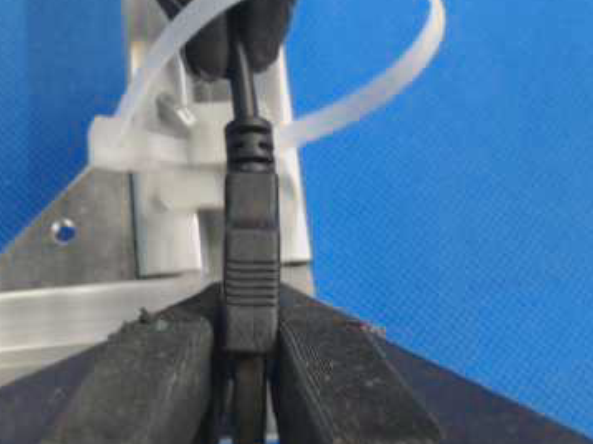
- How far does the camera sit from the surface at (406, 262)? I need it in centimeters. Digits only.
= 20.8
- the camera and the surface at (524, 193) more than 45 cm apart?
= Nope
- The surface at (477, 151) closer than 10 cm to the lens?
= Nope
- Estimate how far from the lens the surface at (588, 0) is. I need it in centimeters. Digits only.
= 23.9
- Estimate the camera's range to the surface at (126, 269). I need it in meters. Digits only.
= 0.177
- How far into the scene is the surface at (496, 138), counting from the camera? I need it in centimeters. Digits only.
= 22.2
